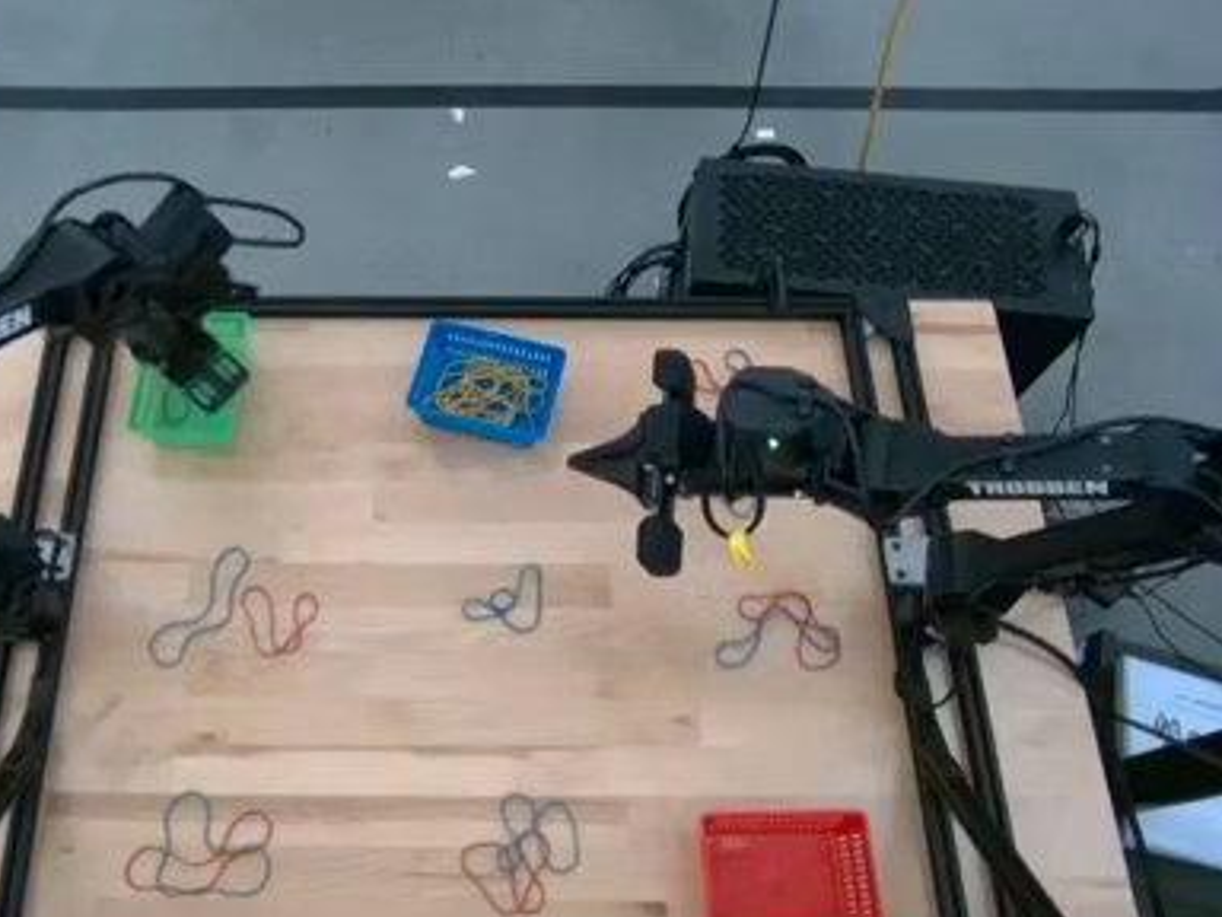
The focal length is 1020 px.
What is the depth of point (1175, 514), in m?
0.690
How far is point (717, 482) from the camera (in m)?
0.821
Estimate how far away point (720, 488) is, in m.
0.824
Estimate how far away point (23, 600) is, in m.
0.939
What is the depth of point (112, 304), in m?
0.794
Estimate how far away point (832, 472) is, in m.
0.764
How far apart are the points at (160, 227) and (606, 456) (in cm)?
42.1
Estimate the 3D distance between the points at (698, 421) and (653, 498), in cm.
7.9
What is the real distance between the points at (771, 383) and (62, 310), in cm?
53.5
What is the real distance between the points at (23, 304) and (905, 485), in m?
0.662
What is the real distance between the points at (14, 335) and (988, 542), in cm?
82.3
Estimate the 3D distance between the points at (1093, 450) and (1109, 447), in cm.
1.0
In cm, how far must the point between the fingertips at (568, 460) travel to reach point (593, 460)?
2.8
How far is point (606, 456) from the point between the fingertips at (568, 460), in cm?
3.5
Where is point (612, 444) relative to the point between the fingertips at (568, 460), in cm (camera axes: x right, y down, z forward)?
3.6, -1.4, -2.4
